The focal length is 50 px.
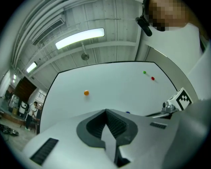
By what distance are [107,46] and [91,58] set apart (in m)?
0.639

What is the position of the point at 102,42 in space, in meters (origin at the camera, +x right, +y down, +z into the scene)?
(-0.069, -1.090, 1.078)

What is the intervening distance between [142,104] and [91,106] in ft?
0.891

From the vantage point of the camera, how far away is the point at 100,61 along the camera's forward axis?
66.13 inches

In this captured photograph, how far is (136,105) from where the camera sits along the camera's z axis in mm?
223

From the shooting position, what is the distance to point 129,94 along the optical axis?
0.867 ft

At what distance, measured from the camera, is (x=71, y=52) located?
111.7 centimetres

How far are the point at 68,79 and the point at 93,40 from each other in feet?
4.506

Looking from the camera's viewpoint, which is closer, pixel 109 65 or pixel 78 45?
pixel 109 65

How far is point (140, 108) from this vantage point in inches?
8.31

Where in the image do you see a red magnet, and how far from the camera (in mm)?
(152, 78), 314 mm

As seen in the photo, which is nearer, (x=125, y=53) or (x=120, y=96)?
(x=120, y=96)

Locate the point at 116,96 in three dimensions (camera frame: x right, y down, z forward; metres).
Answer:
(0.058, 0.063, 0.265)

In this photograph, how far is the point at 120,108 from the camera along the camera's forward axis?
8.87 inches

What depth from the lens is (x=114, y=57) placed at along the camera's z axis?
1591mm

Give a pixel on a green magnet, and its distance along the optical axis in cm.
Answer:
(144, 72), 35.6 cm

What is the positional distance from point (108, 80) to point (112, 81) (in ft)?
0.088

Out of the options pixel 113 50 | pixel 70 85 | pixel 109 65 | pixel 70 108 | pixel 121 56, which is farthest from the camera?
pixel 121 56

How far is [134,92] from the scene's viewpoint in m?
0.266
